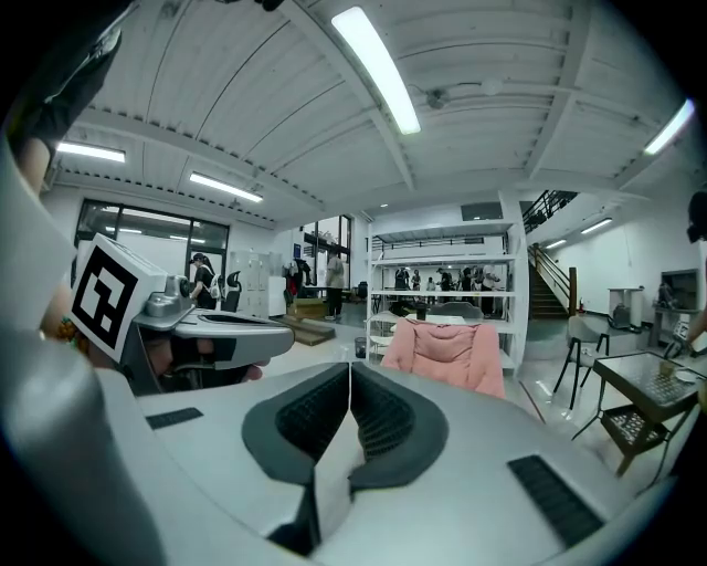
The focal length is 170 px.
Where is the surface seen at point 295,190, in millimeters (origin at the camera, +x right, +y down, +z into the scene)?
(-1077, -1704, 2855)

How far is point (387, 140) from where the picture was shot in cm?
161.0

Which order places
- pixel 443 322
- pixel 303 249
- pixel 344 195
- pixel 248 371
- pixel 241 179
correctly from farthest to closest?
1. pixel 303 249
2. pixel 344 195
3. pixel 241 179
4. pixel 443 322
5. pixel 248 371

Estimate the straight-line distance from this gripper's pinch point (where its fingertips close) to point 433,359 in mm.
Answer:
1075

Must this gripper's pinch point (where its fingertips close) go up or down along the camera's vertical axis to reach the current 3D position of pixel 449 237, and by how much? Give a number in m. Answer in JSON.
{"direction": "up", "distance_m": 0.742}

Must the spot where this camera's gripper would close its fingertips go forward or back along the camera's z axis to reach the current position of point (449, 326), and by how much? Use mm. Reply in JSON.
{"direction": "forward", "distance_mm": 878}

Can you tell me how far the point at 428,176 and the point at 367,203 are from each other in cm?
123.5

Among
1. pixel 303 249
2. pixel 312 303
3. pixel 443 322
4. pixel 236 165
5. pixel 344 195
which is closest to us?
pixel 443 322

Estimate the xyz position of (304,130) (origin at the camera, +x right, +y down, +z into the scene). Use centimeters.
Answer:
(-57.8, -180.1, 157.1)

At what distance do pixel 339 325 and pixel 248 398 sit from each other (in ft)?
11.462

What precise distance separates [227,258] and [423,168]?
4.601 m

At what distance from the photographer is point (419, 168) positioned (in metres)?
2.264

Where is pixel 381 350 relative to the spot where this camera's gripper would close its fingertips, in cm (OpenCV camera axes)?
(41.6, 93.3, 211.9)

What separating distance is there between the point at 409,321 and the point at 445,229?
1.567 m

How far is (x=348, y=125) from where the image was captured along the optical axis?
1.526 m

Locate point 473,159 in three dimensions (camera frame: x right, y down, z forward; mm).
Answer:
(1784, -1787, 1824)

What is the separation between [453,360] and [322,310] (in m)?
3.600

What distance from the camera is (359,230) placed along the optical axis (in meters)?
5.781

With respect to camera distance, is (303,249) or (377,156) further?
(303,249)

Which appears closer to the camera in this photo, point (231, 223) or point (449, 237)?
point (449, 237)

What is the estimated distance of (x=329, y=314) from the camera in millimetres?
4208

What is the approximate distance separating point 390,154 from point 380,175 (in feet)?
1.698

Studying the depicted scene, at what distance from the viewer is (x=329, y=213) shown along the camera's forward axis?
358.0 cm

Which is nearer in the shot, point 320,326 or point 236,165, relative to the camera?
point 236,165

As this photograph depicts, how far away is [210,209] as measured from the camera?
2964 mm

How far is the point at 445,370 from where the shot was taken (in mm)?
859

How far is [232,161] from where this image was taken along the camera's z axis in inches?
69.81
